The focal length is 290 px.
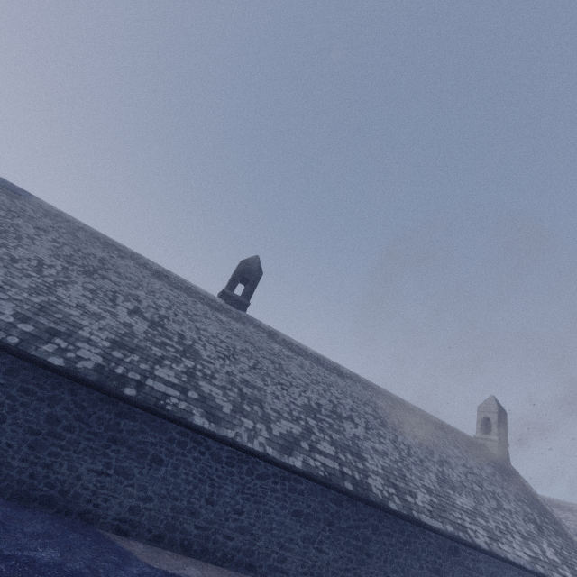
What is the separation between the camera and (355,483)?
10.4 meters

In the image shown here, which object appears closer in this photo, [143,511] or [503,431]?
[143,511]

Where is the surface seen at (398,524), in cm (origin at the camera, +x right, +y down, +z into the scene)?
(401, 855, 1047)

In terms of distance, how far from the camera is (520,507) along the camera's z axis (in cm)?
1655

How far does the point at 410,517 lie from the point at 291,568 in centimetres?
477

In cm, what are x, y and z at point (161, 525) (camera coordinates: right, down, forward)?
(-336, 628, 766)

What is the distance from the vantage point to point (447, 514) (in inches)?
473

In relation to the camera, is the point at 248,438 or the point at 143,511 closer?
the point at 143,511

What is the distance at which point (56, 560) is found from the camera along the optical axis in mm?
5438

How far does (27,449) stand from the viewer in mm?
7023

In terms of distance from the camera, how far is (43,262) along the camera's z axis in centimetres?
1068

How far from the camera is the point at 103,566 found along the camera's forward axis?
5.84 meters

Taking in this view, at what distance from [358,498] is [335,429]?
2831 mm

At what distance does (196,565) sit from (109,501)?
279 centimetres

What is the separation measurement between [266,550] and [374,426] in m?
8.05

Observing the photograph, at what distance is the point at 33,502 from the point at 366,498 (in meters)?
9.57

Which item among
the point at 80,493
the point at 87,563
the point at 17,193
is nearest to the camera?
the point at 87,563

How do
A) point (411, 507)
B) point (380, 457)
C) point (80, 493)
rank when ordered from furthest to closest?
point (380, 457), point (411, 507), point (80, 493)

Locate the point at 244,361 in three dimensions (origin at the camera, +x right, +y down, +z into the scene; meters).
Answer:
(-1.99, 3.34, 13.13)

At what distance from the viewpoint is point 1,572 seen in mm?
4641

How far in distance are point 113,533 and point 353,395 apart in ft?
40.9

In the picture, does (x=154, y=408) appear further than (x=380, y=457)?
No

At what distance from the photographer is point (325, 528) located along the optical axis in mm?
9359
